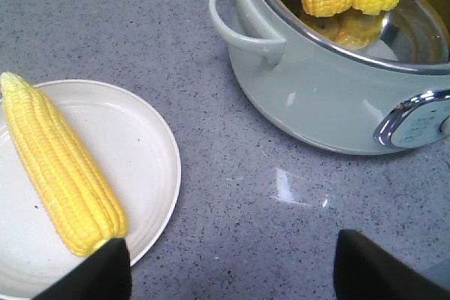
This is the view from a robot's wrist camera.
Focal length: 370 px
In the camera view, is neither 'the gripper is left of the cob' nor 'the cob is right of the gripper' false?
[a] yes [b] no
b
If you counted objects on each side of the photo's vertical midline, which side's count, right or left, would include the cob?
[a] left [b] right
a
